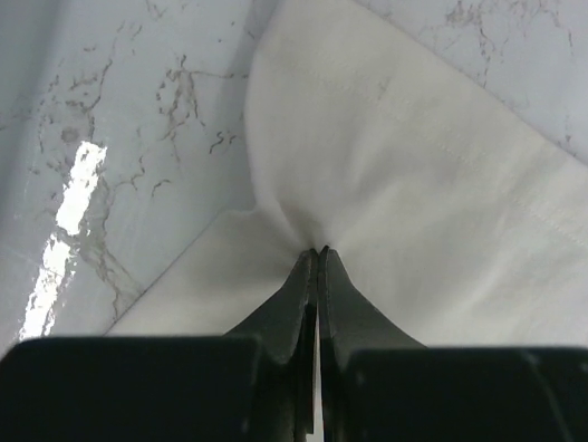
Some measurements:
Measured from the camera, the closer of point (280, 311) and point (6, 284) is point (280, 311).
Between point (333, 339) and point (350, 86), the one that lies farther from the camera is point (350, 86).
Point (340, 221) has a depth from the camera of 14.9 cm.
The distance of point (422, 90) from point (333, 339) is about 10.1 cm.
